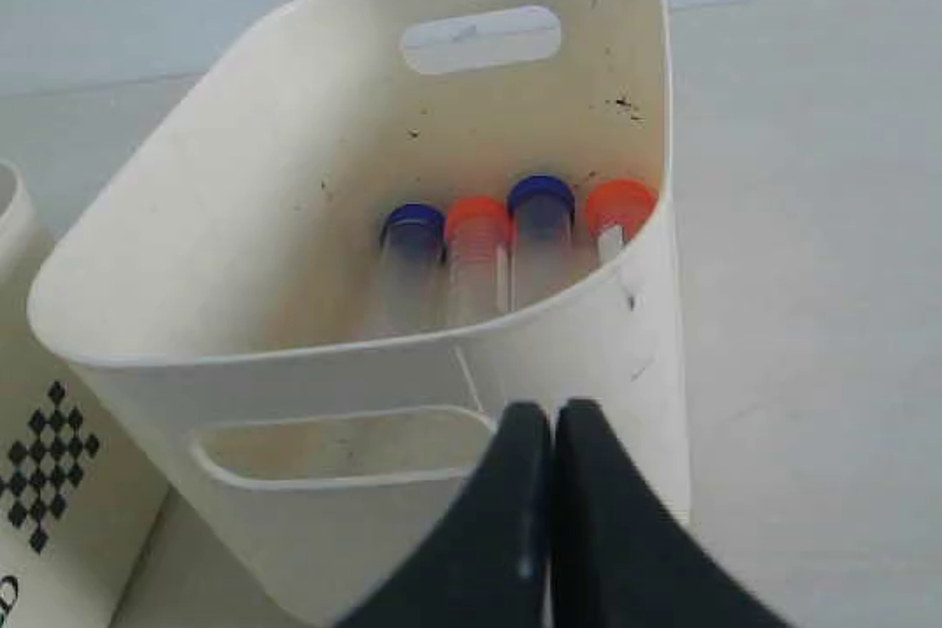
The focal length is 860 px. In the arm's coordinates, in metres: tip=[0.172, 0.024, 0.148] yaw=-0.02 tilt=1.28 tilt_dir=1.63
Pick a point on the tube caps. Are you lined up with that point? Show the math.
Tube caps: pixel (475, 220)
Where the gripper would land if lowered straight down: below the picture
Offset right in the picture ≈ -0.073 m
Offset up in the picture ≈ 0.271 m
Picture right, in the arm's axes = (cos(yaw), sin(yaw)) = (cos(-0.02), sin(-0.02)) = (1.000, -0.020)
Picture up, in the arm's axes = (-sin(yaw), cos(yaw)) = (0.020, 1.000)
Move = offset right · picture right + offset up · picture up = -0.073 · (1.000, -0.020) + 0.271 · (0.020, 1.000) = (-0.068, 0.272) m
Target = tip + move = (0.172, 0.024) + (-0.068, 0.272) = (0.104, 0.296) m
Distance to move = √((-0.068)² + 0.272²) = 0.280 m
Lined up (within 0.02 m)? 0.280 ≥ 0.02, so no
